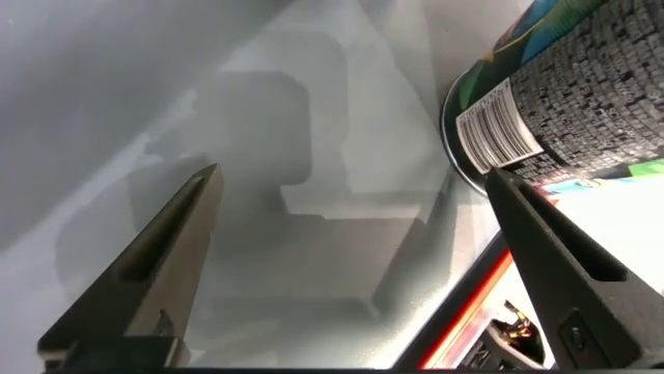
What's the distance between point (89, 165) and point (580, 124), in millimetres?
172 mm
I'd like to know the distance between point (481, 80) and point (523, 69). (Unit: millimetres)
20 mm
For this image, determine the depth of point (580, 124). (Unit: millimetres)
95 mm
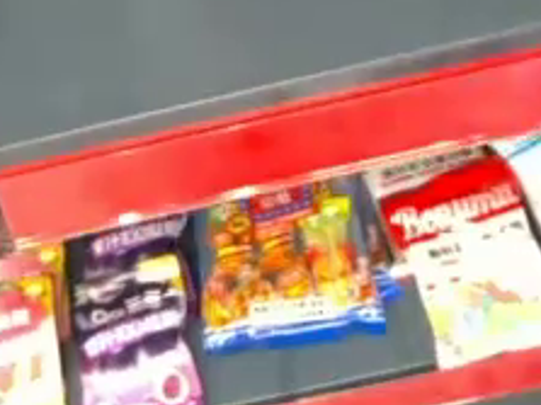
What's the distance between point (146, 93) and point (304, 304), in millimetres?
386 mm
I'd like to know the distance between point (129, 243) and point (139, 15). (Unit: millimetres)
417 mm
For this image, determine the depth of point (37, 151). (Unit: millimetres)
356 mm
